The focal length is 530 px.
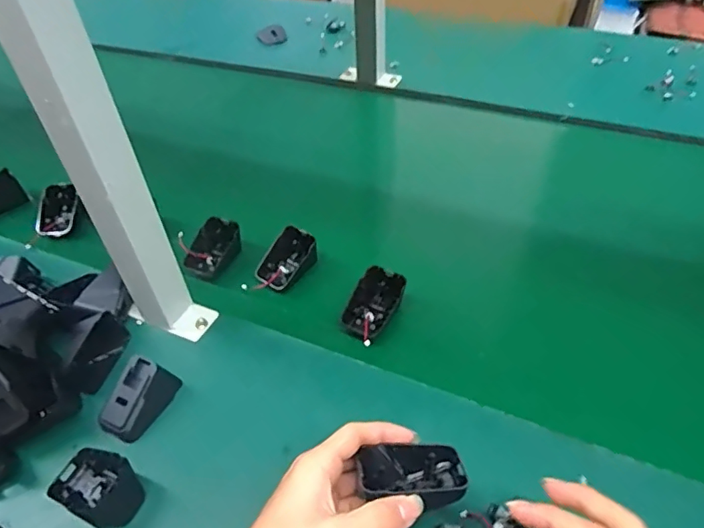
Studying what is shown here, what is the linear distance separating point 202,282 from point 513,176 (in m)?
0.495

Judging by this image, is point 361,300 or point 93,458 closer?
point 93,458

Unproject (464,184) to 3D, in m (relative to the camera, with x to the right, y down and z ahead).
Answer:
(0.175, -0.124, 0.822)

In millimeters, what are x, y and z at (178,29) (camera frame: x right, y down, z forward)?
(-393, -529, 1179)

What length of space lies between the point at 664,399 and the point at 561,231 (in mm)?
279

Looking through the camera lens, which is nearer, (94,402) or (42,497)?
(42,497)

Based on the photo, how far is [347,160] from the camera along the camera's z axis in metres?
0.827

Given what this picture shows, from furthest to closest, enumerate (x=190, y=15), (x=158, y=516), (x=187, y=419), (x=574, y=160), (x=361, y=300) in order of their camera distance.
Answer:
(x=190, y=15)
(x=574, y=160)
(x=361, y=300)
(x=187, y=419)
(x=158, y=516)

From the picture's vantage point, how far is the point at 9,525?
39.9 centimetres

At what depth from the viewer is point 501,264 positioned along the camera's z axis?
84.5cm

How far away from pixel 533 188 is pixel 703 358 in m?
0.328

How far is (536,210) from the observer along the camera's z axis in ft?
2.659

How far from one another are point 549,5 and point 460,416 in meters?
1.176

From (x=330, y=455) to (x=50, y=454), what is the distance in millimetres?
262

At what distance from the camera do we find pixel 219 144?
2.651 feet

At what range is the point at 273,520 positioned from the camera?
30.8 centimetres

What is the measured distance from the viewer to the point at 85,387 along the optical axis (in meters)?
0.484

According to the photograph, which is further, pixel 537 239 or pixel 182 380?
pixel 537 239

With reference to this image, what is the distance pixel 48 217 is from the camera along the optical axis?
26.04 inches

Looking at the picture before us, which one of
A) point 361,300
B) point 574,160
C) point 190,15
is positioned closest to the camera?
point 361,300

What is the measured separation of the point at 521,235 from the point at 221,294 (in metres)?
0.476

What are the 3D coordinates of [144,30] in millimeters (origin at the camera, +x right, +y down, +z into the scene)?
(-476, -534, 1194)

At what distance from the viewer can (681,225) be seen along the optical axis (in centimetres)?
73.6
